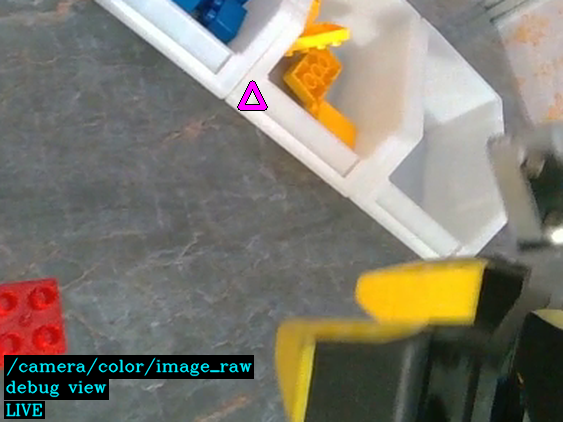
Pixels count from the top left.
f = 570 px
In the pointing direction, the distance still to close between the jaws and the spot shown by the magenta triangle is eleven inches.
